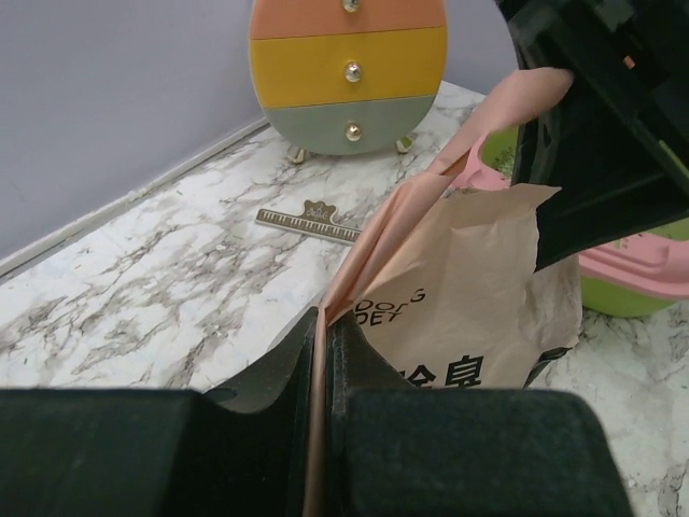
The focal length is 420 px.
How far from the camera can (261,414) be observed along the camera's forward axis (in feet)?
0.135

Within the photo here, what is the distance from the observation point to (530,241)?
0.162 meters

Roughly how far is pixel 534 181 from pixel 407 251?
0.076m

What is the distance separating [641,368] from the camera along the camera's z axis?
1.260 ft

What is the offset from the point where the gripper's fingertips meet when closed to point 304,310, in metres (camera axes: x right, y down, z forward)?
(-0.038, 0.029, 0.283)

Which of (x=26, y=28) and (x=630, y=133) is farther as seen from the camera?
(x=26, y=28)

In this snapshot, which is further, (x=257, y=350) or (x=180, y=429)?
(x=257, y=350)

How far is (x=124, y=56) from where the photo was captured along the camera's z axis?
484 mm

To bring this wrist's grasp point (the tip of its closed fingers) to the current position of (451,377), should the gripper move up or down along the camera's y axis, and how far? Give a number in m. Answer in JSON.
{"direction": "down", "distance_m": 0.029}

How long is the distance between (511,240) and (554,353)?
0.212 ft

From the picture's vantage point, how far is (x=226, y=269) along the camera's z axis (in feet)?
1.539

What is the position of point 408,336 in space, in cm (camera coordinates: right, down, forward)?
(2.3, 2.8, 16.3)

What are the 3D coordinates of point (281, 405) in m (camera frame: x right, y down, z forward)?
(-0.010, 0.022, 0.066)

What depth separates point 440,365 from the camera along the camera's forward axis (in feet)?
0.568

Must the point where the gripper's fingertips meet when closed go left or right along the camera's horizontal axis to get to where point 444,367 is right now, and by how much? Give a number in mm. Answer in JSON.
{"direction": "right", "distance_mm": 47}

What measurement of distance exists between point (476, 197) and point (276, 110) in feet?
1.395

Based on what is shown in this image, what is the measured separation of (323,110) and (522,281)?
41.4cm

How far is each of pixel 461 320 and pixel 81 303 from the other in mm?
428

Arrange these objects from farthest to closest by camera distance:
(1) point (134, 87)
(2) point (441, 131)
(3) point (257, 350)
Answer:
(2) point (441, 131) > (1) point (134, 87) > (3) point (257, 350)

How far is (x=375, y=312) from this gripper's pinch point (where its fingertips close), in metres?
0.017

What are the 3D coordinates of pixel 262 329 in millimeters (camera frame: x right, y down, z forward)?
(-86, 64, 419)

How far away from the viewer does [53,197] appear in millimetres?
500

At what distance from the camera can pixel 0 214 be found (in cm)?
46.7

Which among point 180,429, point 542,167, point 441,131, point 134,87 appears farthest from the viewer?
point 441,131

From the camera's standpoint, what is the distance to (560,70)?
131 millimetres

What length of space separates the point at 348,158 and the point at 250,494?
1.899ft

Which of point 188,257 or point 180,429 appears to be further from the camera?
point 188,257
